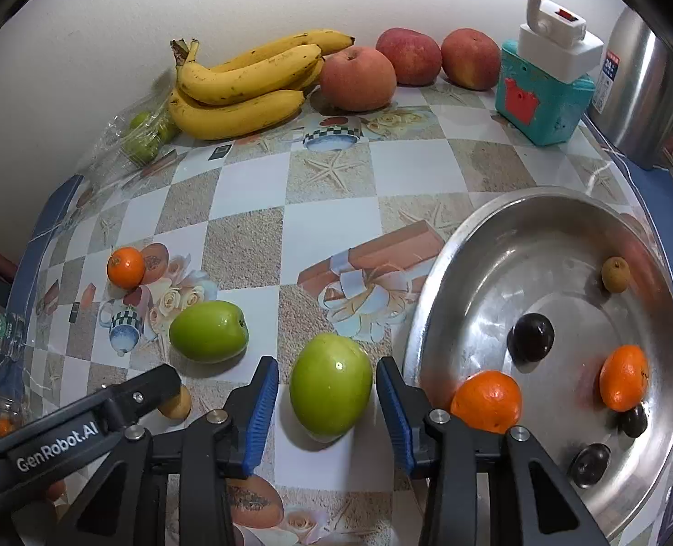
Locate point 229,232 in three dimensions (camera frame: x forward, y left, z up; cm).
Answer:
(20.1, 8.1, 3.2)

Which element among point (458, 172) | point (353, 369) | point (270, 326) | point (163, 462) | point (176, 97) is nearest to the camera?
point (163, 462)

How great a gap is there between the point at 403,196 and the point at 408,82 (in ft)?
0.570

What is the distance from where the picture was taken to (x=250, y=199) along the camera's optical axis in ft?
0.689

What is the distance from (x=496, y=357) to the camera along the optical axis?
0.135m

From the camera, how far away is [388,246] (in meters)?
0.174

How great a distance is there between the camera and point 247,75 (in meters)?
0.212

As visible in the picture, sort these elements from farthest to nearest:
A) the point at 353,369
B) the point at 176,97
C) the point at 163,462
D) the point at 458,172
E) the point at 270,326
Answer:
the point at 176,97 > the point at 458,172 > the point at 270,326 > the point at 353,369 > the point at 163,462

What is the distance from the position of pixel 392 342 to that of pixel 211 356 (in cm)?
10.2

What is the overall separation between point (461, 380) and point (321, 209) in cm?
14.3

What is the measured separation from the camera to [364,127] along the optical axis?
22.9cm

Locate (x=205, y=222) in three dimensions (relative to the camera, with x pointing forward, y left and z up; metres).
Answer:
(0.212, 0.108, 0.044)

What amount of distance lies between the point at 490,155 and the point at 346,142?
0.124 meters

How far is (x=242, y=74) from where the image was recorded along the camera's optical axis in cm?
21.2

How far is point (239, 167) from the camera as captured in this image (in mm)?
231

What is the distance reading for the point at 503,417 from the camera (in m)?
0.097

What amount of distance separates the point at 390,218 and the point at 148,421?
8.95 inches

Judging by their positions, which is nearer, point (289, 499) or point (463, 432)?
point (463, 432)

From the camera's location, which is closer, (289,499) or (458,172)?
(289,499)

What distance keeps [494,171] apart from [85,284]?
0.420 m

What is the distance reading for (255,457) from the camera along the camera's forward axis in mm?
68

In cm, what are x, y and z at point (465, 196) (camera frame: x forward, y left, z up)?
(18.1, -9.3, 5.6)
